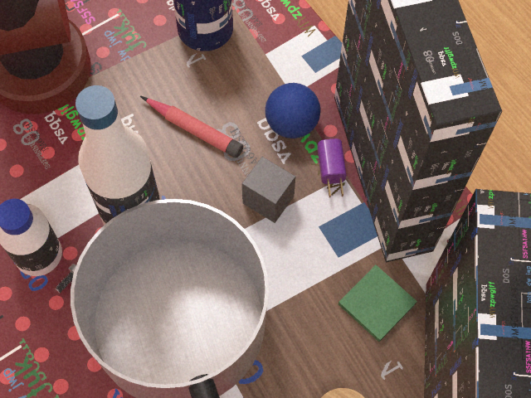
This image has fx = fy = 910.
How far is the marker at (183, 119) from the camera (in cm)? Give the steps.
Real span ≈ 12.6 cm
Edges: (140, 96), (241, 152)
Span in the image = sqrt((241 - 140)^2 + (152 - 96)^2) = 115 px
Distance from the camera = focal length * real span / span in the image = 910 * 12.6 / 115 = 99.7 cm
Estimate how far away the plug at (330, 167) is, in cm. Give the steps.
Real span ≈ 2.4 cm
Edges: (320, 169), (344, 166)
Span in the image = sqrt((344 - 320)^2 + (169 - 166)^2) = 24 px
Distance from the camera = focal length * real span / span in the image = 910 * 2.4 / 24 = 91.0 cm
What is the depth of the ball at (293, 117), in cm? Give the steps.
Real span ≈ 5.5 cm
Edges: (293, 83), (293, 138)
Span in the image = 138 - 83 = 55 px
Distance from the camera = focal length * real span / span in the image = 910 * 5.5 / 55 = 91.0 cm
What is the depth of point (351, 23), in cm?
81.8
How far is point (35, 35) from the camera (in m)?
0.856
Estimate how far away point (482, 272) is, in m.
0.652
